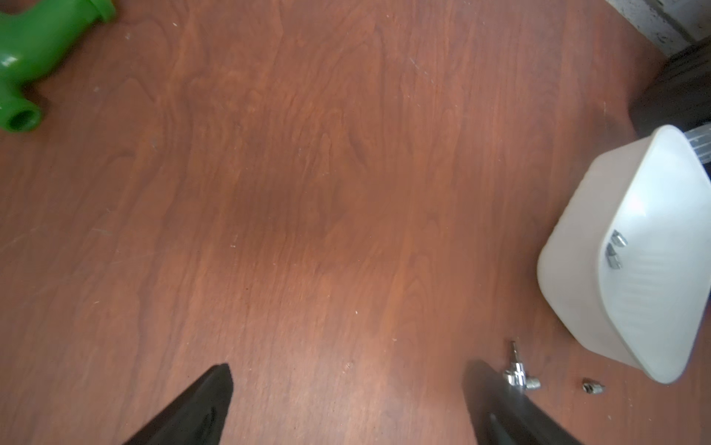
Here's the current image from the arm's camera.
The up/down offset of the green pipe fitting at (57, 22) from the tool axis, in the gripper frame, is 4.8 in up.
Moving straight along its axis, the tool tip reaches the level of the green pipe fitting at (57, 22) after 4.6 in.
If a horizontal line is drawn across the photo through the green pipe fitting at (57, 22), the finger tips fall below it.
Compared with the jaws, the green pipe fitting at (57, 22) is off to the left.
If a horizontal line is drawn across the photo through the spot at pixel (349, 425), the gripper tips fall above it.
